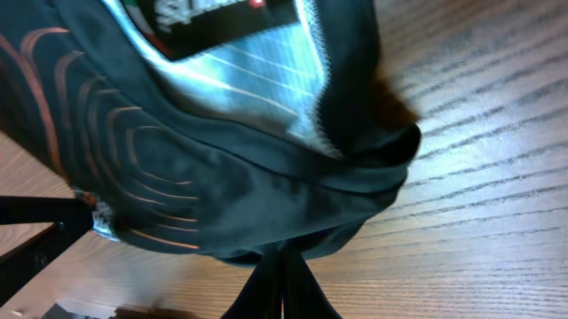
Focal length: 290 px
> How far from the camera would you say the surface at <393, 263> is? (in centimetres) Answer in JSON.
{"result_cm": 15.5}
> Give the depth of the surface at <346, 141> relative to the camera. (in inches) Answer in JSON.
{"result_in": 4.3}
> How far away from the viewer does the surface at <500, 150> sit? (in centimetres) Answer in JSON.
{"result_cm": 10.1}
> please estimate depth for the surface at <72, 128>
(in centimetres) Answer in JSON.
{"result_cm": 14.3}
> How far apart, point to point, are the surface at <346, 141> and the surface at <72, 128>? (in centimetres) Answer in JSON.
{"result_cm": 13.4}
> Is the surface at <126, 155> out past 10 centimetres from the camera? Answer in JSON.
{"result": true}
